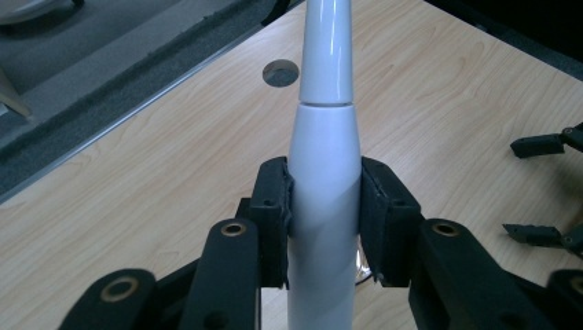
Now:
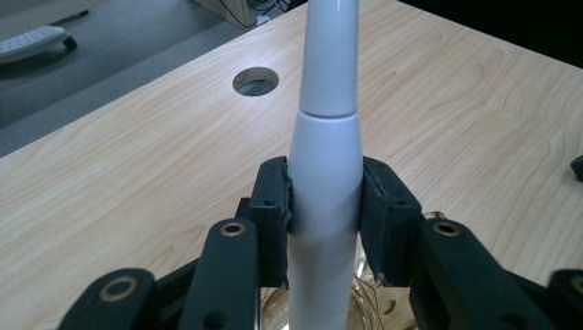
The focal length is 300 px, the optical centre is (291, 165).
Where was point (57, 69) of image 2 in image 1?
[69, 27]
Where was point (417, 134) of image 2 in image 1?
[405, 120]
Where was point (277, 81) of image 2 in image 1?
[297, 73]
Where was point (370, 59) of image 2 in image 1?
[373, 52]
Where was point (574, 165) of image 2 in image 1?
[514, 145]
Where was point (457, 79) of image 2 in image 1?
[442, 71]
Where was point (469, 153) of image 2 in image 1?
[442, 135]
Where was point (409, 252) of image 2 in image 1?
on the gripper
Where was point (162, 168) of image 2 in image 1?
[218, 147]
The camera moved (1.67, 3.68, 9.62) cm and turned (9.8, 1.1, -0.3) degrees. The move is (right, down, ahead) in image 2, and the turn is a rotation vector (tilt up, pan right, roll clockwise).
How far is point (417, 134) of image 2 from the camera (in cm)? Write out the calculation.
Match in image 1: (405, 120)
Lens distortion: small
Without the rotation = (405, 120) rotated by (-9.8, -1.1, 0.3) degrees = (397, 172)
Parallax in y = 172 - 134 = 38 px
Pixels from centre = 172 - 165 = 7 px
Depth = (focal length · move down - pixels from centre · move ahead) / parallax = (300 · 3.68 - 7 · 9.62) / 38 = (1104 - 67.34) / 38 = 1036.66 / 38 = 27.3 cm
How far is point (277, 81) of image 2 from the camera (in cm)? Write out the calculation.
Match in image 1: (297, 73)
Lens distortion: small
Without the rotation = (297, 73) rotated by (-9.8, -1.1, 0.3) degrees = (291, 127)
Parallax in y = 127 - 81 = 46 px
Pixels from centre = 127 - 165 = -38 px
Depth = (focal length · move down - pixels from centre · move ahead) / parallax = (300 · 3.68 - (-38) · 9.62) / 46 = (1104 - (-365.56)) / 46 = 1469.56 / 46 = 31.9 cm
